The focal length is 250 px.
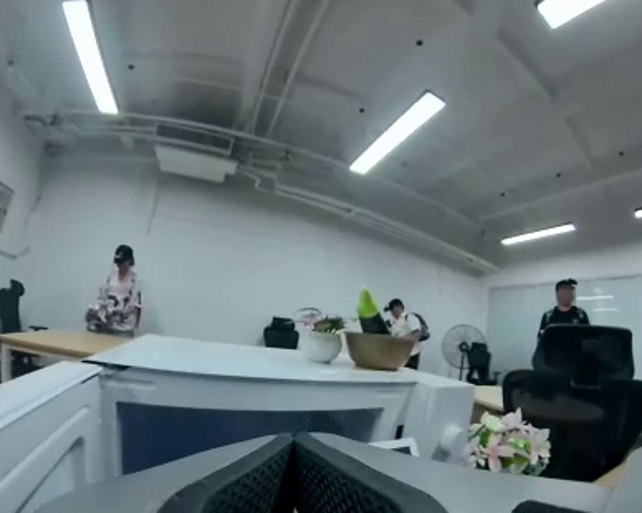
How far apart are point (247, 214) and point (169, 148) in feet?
4.691

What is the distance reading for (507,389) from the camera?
0.751 metres

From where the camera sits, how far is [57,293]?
229.1cm

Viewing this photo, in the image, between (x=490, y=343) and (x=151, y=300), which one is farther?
(x=490, y=343)

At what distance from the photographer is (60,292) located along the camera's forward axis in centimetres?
231.8

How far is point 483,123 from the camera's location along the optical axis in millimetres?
2993

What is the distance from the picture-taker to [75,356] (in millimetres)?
1018

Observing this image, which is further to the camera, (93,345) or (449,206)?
(449,206)

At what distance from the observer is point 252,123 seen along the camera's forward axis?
2993 millimetres

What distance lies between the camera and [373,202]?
15.162 feet

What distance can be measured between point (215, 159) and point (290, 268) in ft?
6.050

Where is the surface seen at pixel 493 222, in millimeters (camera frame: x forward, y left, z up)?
(5173, -3784, 875)

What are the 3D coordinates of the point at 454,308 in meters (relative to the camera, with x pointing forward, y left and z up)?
(5.060, -2.871, -1.009)

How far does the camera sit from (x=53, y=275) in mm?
2321

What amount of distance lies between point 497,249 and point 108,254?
294.16 inches

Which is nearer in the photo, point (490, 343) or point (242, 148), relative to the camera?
point (242, 148)

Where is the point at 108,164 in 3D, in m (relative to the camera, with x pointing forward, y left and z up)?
(2.996, 3.082, 1.565)

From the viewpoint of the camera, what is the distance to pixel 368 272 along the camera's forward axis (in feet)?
14.222

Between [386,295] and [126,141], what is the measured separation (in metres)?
4.797

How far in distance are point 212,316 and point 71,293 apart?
2048mm

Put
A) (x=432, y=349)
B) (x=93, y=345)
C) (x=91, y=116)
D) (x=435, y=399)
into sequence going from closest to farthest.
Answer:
(x=435, y=399)
(x=93, y=345)
(x=91, y=116)
(x=432, y=349)

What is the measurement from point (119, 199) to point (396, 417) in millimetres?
4156

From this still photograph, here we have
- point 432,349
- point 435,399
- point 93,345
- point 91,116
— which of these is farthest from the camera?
point 432,349
